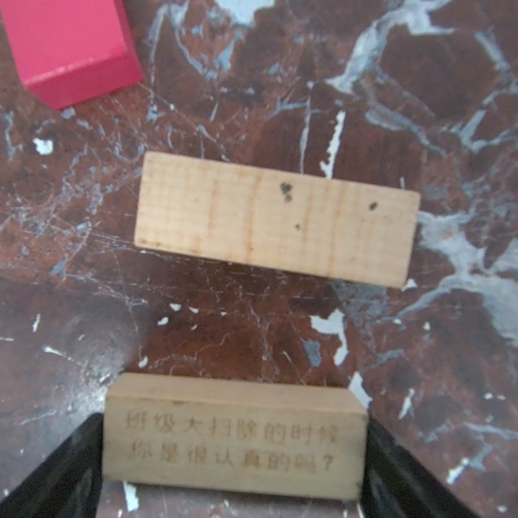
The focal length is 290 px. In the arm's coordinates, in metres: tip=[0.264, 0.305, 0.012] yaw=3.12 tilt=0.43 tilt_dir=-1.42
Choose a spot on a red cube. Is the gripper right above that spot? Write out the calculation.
Red cube: pixel (71, 40)
Where the gripper would land: (222, 427)
Error right in the image ~ -0.039 m
Error up in the image ~ 0.106 m
Image right, in the arm's axes = (cos(yaw), sin(yaw)) = (cos(3.12), sin(3.12)) = (-1.000, 0.022)
Image up, in the arm's axes = (-sin(yaw), cos(yaw)) = (-0.022, -1.000)
Move = error right * image right + error up * image up = -0.039 * (-1.000, 0.022) + 0.106 * (-0.022, -1.000) = (0.037, -0.107) m
New position = tip + move = (0.264, 0.305) + (0.037, -0.107) = (0.301, 0.198) m
Length of the move = sqrt(0.037**2 + (-0.107)**2) = 0.113 m
Lined up (within 0.02 m)? 0.113 >= 0.02, so no
